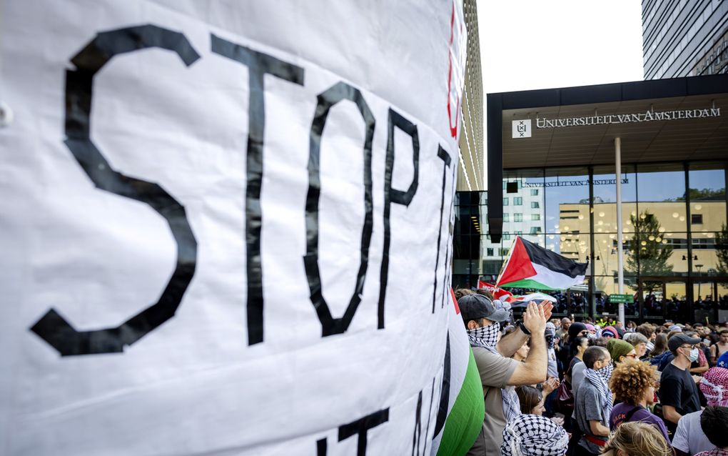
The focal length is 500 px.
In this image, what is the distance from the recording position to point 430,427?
1286mm

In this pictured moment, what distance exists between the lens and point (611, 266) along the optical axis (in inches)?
781

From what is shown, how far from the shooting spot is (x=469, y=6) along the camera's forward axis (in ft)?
81.7

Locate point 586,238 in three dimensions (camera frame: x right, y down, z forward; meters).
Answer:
(9.10, 0.42, 20.36)

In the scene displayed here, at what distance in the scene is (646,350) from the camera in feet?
24.0

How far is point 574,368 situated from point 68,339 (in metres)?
4.44

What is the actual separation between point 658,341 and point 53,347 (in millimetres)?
6874

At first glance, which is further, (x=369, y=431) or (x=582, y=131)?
(x=582, y=131)

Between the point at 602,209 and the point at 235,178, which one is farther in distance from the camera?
the point at 602,209

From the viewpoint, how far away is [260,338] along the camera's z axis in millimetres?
717

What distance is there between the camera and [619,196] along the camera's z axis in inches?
637

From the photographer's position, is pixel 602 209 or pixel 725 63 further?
pixel 725 63

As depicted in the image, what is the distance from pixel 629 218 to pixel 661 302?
3.49m

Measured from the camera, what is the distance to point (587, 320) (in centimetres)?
1709

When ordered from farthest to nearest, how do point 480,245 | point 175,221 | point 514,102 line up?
point 480,245
point 514,102
point 175,221

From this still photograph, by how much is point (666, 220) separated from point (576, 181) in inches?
147

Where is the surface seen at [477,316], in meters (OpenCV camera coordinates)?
(0.66, 0.52, 2.88)

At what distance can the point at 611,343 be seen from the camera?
4.89 metres

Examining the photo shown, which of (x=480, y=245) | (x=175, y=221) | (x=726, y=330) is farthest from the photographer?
(x=480, y=245)

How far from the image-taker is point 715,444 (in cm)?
269

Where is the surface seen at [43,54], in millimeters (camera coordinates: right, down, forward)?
(-344, -186, 534)

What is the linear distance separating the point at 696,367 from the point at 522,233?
13.4 metres

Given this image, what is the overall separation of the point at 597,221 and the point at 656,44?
122ft
